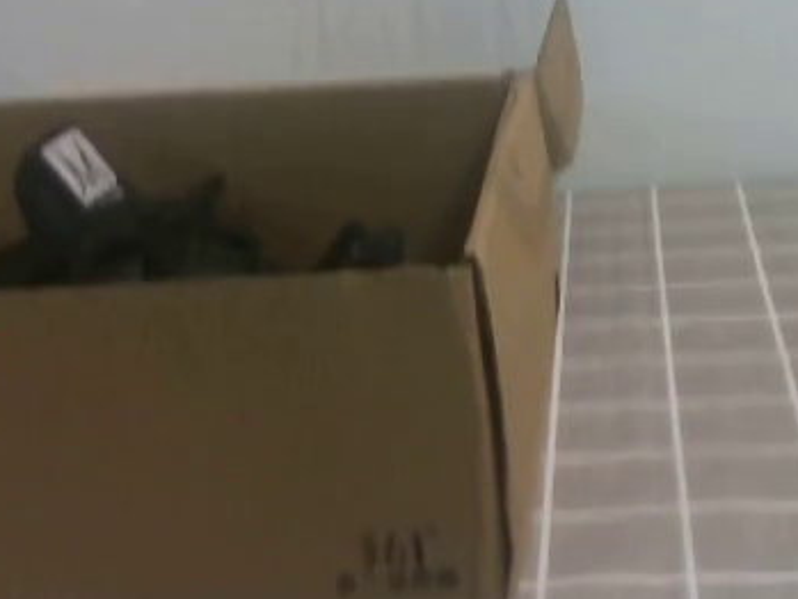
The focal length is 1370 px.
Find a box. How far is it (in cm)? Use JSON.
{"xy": [252, 449], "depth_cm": 40.6}
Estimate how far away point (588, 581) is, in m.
0.442
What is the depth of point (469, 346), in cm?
38.9
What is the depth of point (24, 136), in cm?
59.6
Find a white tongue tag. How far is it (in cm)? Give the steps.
Pixel: (69, 154)
Endpoints: (55, 136), (107, 200)
Span in the image = sqrt((107 - 55)^2 + (200 - 136)^2) = 82 px
Real span: about 3.1 cm
Depth = focal length * real span / span in the image = 1370 * 3.1 / 82 = 51.8 cm
